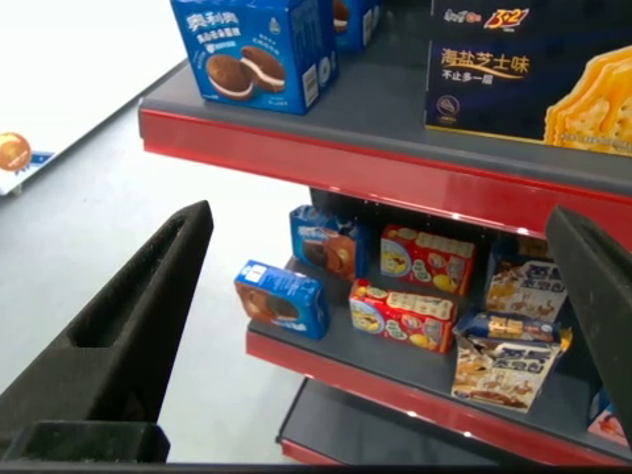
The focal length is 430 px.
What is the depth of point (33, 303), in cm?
127.9
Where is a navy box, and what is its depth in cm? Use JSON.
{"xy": [258, 41], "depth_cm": 32.6}
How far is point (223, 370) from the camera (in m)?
1.13
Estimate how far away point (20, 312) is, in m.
1.26
